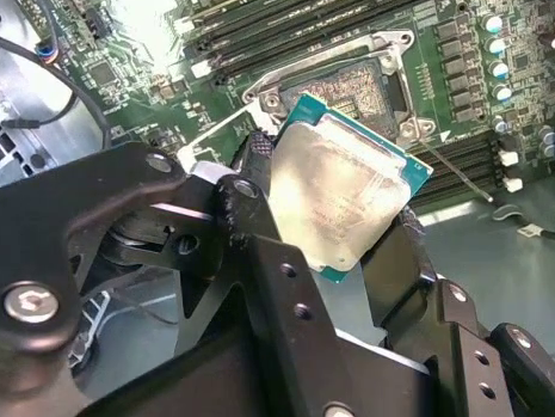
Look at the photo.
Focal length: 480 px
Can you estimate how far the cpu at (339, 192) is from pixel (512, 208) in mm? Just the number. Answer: 202
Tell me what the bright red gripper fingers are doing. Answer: The gripper fingers are black, not red, and they are holding a square chip with a metal top.
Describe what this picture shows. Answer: A black gripper holds a computer processor above a green circuit board with an open metal-framed socket and long black slots.
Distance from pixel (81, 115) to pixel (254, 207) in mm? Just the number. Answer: 243
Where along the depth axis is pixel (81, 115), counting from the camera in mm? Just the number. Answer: 311
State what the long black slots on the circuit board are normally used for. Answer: They are normally used to hold memory modules for a computer.
